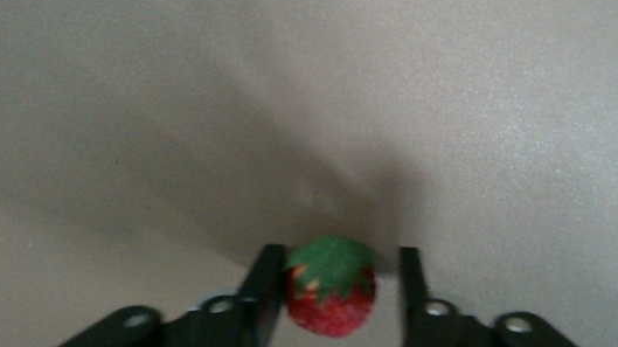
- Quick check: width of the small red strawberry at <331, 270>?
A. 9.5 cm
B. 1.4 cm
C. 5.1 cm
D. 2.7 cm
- D
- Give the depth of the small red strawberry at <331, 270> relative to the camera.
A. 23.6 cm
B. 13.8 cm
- B
